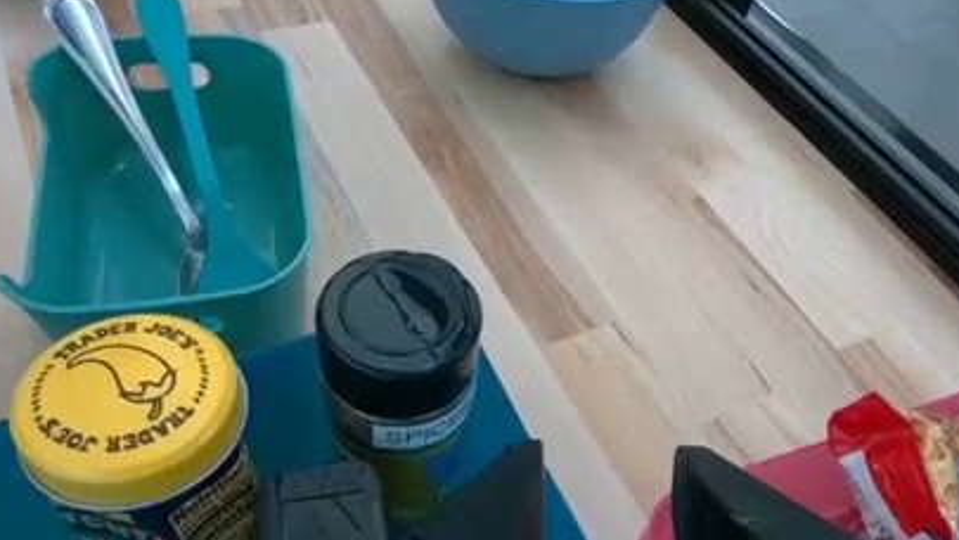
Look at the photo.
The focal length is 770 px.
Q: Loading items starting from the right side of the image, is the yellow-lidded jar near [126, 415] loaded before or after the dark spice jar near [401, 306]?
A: After
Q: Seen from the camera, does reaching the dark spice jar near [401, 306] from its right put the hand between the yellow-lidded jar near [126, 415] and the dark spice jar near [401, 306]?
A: No
